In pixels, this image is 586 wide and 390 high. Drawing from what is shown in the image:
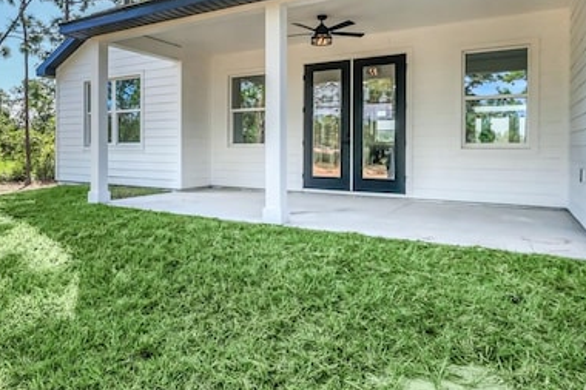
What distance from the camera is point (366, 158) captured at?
6.91m

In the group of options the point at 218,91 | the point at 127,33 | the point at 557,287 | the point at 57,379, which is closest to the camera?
the point at 57,379

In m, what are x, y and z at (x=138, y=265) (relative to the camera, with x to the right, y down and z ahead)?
(-1.31, 0.59, 3.42)

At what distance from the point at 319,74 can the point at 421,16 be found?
1.91 metres

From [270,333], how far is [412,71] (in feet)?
16.8

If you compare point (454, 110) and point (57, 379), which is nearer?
point (57, 379)

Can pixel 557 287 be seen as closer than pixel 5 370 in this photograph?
No

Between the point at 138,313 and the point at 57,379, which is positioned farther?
the point at 138,313

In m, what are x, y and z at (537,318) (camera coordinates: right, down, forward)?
(1.33, 0.67, 2.68)

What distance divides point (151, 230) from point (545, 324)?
10.8ft

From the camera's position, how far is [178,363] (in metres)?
2.27

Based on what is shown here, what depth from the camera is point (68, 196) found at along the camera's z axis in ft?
21.4

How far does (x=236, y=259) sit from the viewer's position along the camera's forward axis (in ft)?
11.4

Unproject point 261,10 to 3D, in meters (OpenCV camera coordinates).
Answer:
(-0.37, -2.10, 4.60)

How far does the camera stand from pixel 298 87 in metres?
7.22

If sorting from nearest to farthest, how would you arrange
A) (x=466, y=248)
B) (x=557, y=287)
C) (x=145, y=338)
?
(x=145, y=338) → (x=557, y=287) → (x=466, y=248)

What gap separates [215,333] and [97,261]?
1.56 meters

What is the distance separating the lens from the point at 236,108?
26.1 ft

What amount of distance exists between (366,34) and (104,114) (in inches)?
165

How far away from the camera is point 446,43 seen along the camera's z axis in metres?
6.26

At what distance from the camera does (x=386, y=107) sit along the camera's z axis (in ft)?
22.1

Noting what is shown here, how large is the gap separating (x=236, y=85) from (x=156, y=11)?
320 centimetres

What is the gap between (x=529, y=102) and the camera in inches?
236
